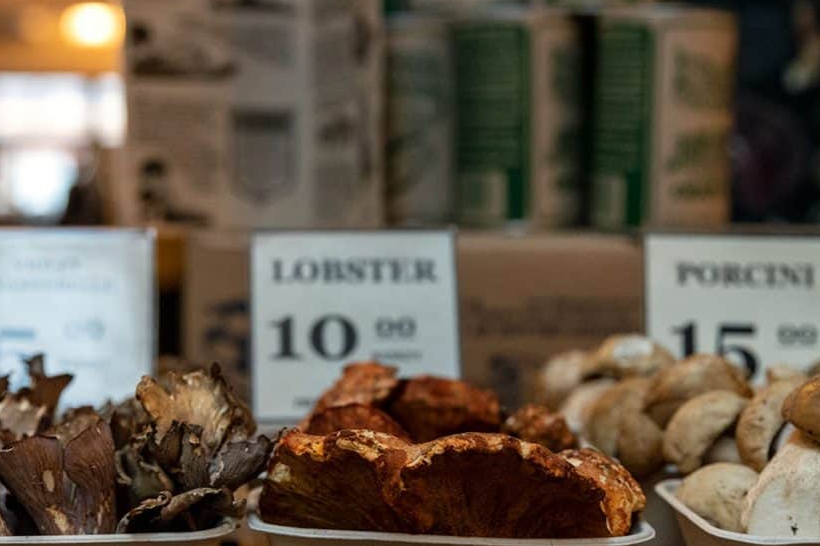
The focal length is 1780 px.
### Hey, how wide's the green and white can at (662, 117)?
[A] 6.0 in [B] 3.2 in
B

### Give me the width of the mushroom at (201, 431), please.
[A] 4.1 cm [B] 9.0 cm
A

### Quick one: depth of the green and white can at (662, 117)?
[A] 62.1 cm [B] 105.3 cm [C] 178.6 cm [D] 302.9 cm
B

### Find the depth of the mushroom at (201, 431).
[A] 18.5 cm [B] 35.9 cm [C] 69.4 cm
C

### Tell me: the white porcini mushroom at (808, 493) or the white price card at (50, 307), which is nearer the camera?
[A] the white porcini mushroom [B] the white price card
A

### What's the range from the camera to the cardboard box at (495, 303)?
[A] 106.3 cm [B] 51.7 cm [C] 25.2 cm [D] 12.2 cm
A

